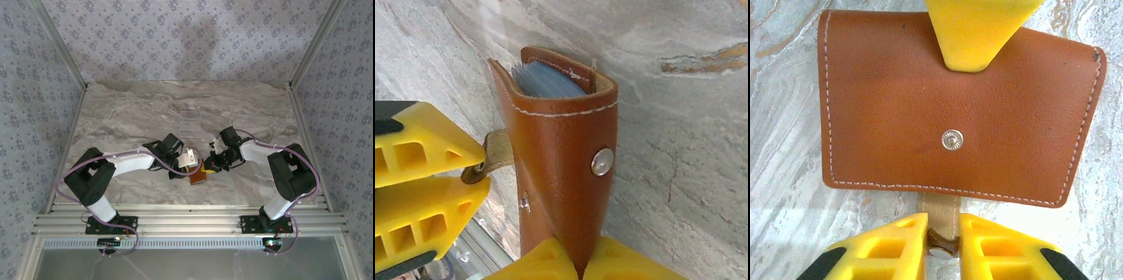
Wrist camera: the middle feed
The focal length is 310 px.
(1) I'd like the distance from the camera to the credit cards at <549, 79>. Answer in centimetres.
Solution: The depth is 9.9 centimetres.
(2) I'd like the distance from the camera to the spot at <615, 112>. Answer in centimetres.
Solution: The depth is 6.6 centimetres.
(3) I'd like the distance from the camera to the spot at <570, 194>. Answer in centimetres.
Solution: The depth is 6.9 centimetres.
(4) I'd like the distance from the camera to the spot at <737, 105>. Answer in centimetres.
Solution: The depth is 7.1 centimetres.
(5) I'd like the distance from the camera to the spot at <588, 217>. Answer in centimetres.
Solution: The depth is 7.2 centimetres.
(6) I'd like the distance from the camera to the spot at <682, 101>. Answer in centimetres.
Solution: The depth is 8.2 centimetres.
